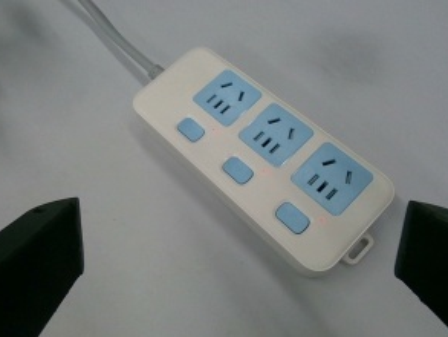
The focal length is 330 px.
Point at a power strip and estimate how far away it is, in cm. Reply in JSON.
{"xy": [309, 195], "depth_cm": 18.6}
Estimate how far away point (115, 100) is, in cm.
26.8
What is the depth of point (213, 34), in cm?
28.2
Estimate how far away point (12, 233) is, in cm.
7.2
